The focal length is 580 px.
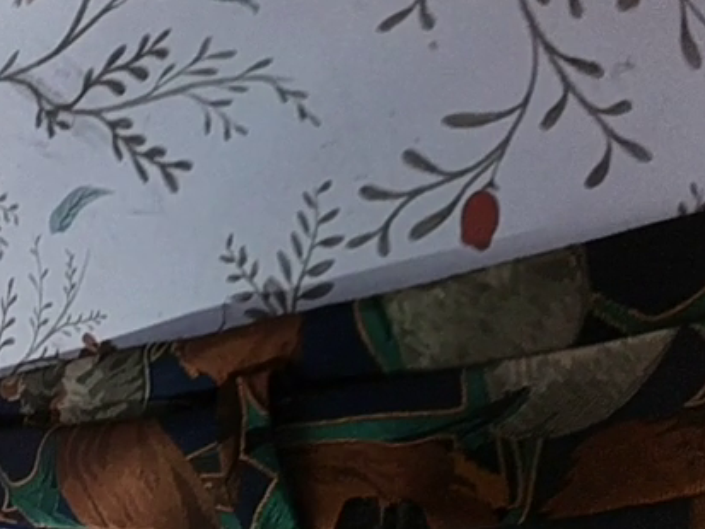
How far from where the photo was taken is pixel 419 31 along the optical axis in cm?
10.2

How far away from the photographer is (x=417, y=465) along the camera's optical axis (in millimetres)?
104

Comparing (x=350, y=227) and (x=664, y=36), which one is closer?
(x=664, y=36)

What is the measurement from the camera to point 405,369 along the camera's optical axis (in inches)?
4.24

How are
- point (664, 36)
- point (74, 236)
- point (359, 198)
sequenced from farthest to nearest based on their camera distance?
1. point (74, 236)
2. point (359, 198)
3. point (664, 36)

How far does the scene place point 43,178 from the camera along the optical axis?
0.14 metres

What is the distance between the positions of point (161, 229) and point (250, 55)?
44 millimetres

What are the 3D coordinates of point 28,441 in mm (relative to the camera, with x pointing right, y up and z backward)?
(-90, -50, -140)

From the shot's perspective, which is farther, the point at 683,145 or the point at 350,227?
the point at 350,227

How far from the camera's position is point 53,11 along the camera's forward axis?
0.422 ft

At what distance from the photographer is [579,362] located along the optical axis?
94 mm

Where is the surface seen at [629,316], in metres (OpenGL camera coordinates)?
(0.048, -0.010, -0.093)

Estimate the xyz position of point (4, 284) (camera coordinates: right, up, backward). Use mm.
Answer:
(-102, -7, -150)

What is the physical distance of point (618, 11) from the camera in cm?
8.9

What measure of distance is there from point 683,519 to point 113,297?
0.13 metres

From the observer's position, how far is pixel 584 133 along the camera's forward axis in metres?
0.10

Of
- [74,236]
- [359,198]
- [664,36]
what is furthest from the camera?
[74,236]

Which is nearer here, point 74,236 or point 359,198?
point 359,198

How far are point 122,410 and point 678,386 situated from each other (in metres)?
0.12

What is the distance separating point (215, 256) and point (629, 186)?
0.09 m

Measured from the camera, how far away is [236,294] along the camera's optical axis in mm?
124

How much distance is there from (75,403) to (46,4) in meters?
0.10

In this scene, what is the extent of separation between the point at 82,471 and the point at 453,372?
0.10m
